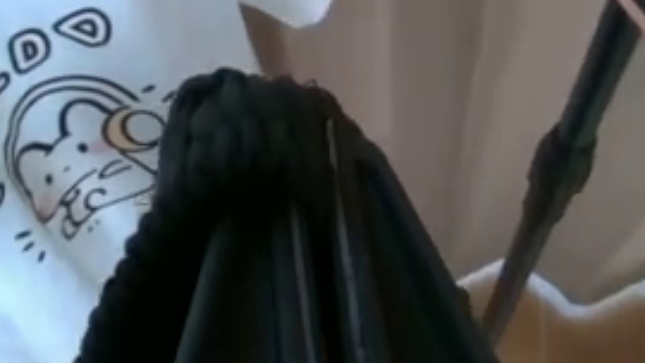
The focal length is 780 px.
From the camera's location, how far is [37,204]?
1.791 ft

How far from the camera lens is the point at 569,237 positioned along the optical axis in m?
1.099

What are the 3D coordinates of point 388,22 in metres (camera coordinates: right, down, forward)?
(0.065, -0.161, 0.803)

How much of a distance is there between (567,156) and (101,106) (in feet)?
1.009

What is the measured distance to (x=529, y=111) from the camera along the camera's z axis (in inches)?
32.29

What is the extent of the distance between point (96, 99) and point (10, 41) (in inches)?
3.49

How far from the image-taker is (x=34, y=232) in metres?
0.520

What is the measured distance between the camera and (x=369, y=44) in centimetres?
81.8

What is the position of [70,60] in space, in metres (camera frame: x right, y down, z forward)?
(-0.163, -0.078, 0.491)

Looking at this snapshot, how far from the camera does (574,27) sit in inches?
27.53

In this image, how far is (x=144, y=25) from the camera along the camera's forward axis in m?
0.488

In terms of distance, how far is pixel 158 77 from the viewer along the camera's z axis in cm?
52.7

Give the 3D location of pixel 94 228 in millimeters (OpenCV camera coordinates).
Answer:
(-199, 41, 664)

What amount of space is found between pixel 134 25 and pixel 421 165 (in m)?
0.577

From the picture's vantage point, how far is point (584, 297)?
1.247m

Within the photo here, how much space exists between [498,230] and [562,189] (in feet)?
2.132
